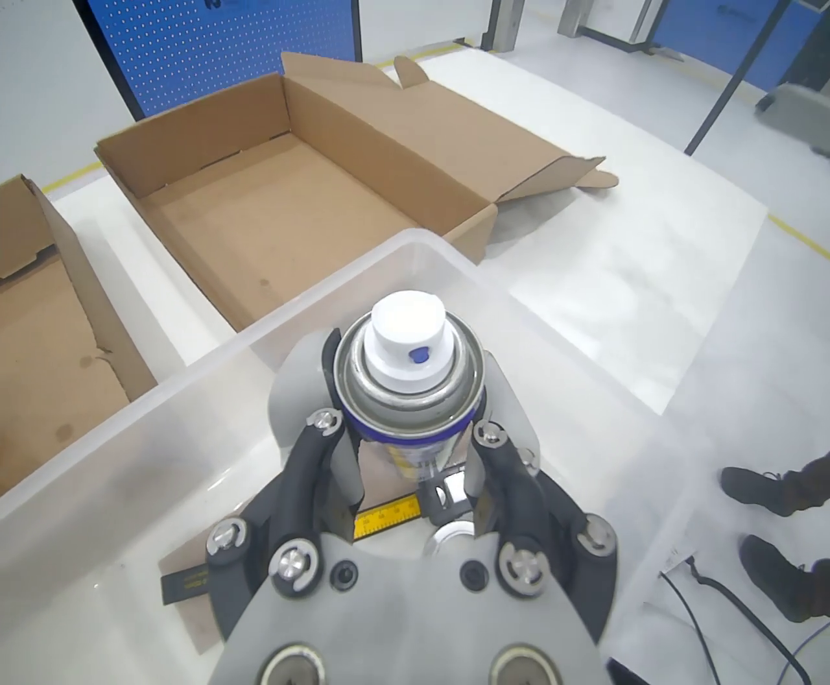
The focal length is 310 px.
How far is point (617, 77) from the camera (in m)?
2.52
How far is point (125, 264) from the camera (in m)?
0.28
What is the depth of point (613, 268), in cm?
31.9
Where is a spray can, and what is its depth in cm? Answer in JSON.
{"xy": [410, 364], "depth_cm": 8.9}
